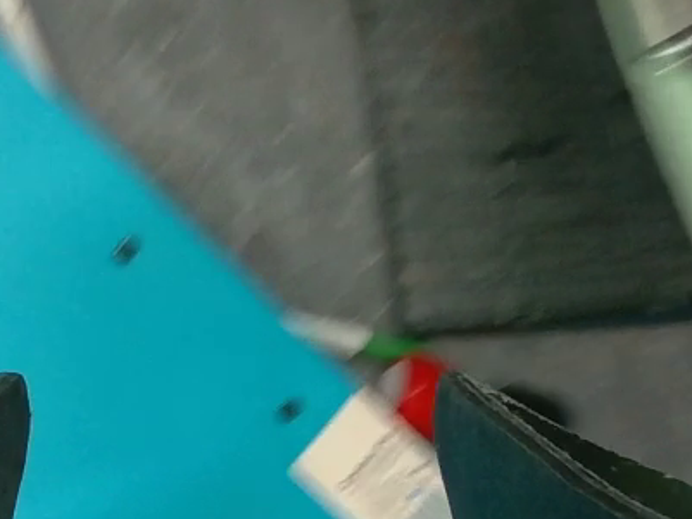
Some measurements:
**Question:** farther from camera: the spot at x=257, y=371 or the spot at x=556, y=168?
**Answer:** The spot at x=556, y=168

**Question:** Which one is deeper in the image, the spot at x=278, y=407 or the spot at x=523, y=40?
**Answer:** The spot at x=523, y=40

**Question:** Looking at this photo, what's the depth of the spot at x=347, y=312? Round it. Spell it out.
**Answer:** Thirty-four centimetres

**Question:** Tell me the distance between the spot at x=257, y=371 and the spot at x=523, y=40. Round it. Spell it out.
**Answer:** Twenty-three centimetres

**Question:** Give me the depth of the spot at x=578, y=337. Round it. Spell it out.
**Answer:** Thirty-eight centimetres

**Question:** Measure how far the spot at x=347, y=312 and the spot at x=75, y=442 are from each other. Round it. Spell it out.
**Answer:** Thirteen centimetres

